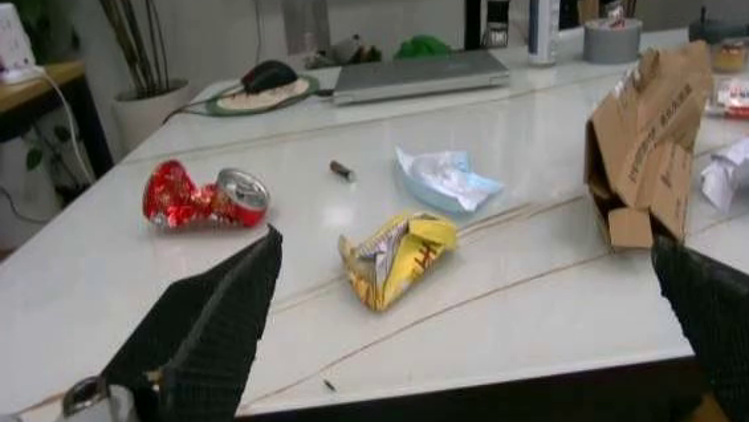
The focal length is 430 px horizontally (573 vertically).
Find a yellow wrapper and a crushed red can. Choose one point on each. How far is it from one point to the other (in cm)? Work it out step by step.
Yellow wrapper: at (397, 256), depth ≈ 34.2 cm
Crushed red can: at (206, 197), depth ≈ 45.1 cm
Difference in the image plane ≈ 21.3 cm
Depth difference = 45.1 - 34.2 = 10.9 cm
Total distance = sqrt(difference in the image plane^2 + depth difference^2) = sqrt(21.3^2 + 10.9^2) = 23.9 cm
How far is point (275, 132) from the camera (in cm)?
66.2
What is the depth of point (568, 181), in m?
0.47
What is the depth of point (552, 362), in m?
0.28
